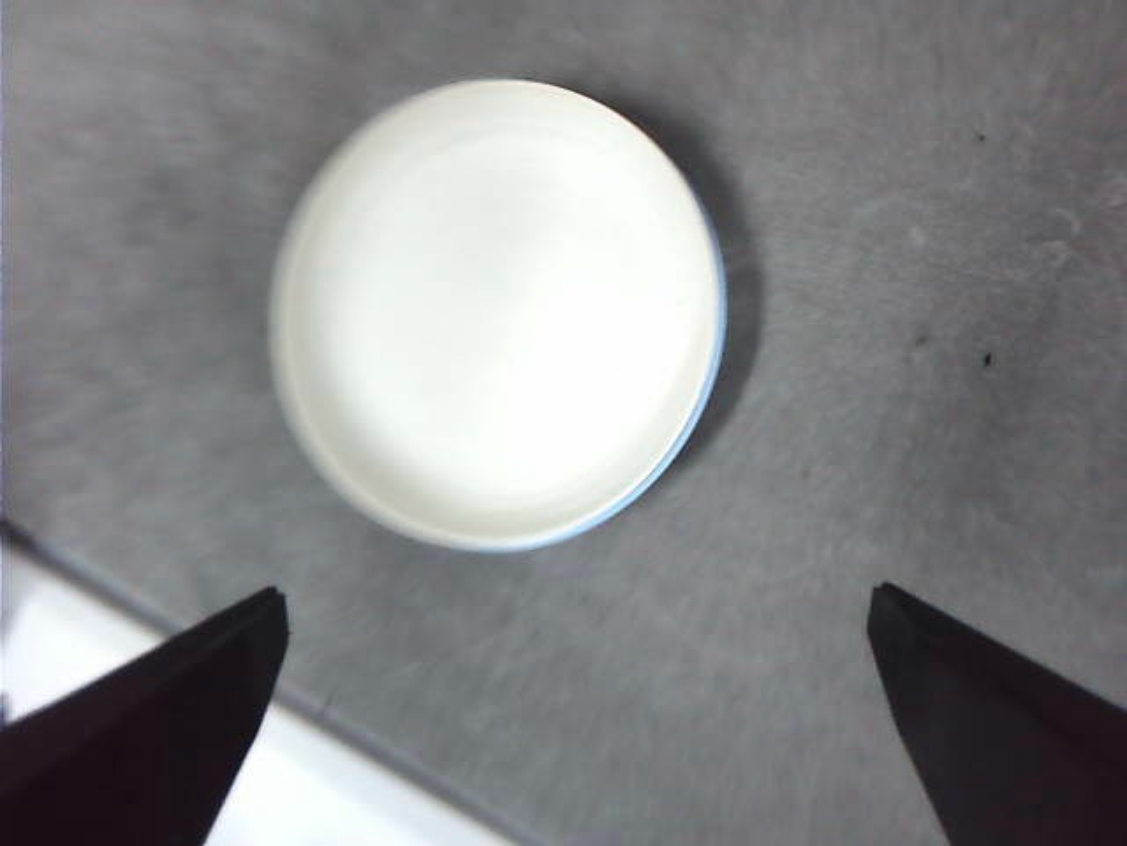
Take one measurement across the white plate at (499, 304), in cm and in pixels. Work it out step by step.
Actual size ≈ 20.5 cm
Opposite edges: (497, 81), (497, 549)
Size in pixels = 549 - 81 = 468 px
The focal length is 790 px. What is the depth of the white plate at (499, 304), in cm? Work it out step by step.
Distance = focal length · actual size / size in pixels = 790 · 20.5 / 468 = 34.6 cm
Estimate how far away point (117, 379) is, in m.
0.460
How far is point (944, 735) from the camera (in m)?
0.101
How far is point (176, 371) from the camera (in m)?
0.445
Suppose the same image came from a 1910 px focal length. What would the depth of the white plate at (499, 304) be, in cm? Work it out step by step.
Distance = focal length · actual size / size in pixels = 1910 · 20.5 / 468 = 83.7 cm
